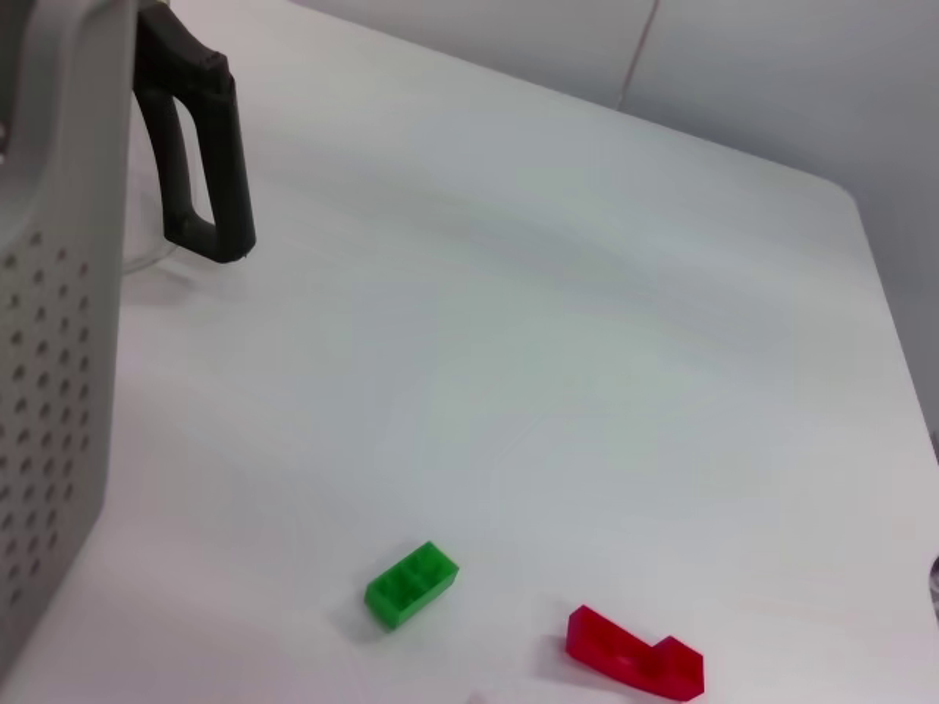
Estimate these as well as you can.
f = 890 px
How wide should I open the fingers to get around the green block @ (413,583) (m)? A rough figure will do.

Around 0.02 metres across.

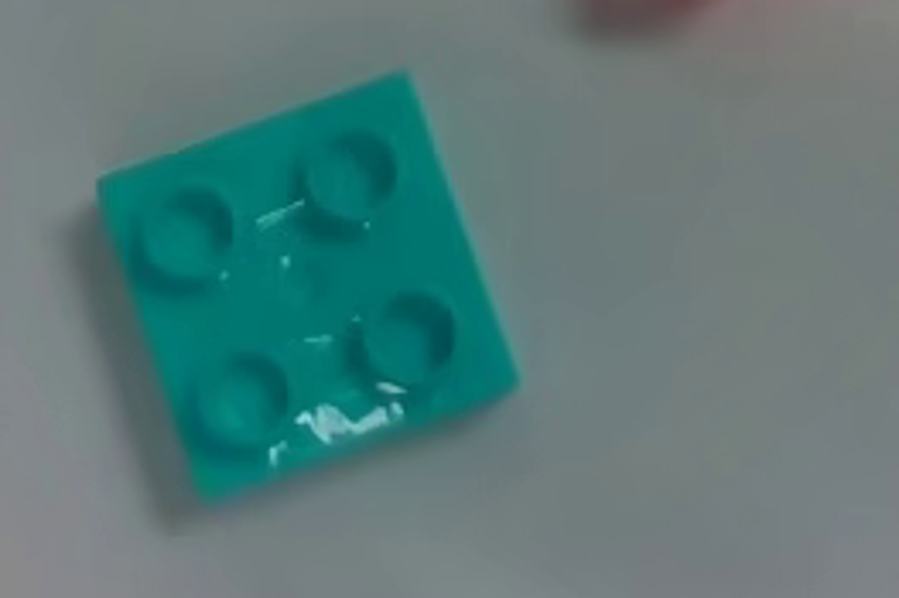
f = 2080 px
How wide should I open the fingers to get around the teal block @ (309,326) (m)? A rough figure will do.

Around 0.03 metres across.

